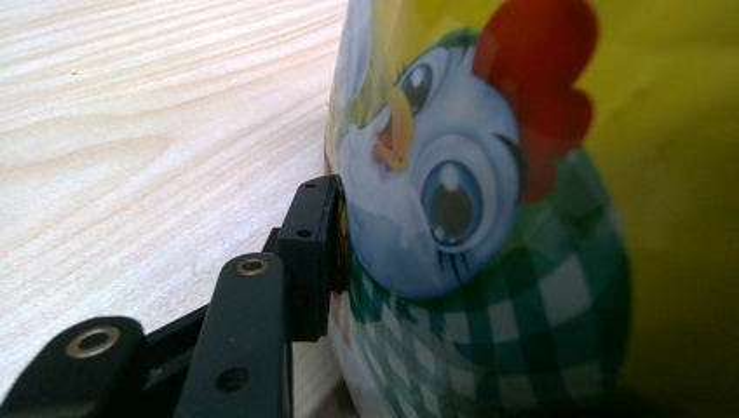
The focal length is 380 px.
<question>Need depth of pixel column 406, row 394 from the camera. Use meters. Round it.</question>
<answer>0.07 m</answer>
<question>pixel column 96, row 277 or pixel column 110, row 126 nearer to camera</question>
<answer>pixel column 96, row 277</answer>
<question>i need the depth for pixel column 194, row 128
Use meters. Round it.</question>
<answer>0.15 m</answer>
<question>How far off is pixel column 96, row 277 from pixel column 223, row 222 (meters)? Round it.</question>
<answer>0.04 m</answer>
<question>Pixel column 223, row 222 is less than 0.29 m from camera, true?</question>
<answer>yes</answer>
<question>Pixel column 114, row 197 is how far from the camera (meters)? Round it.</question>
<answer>0.12 m</answer>
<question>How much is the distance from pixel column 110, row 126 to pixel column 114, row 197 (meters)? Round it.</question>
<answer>0.03 m</answer>
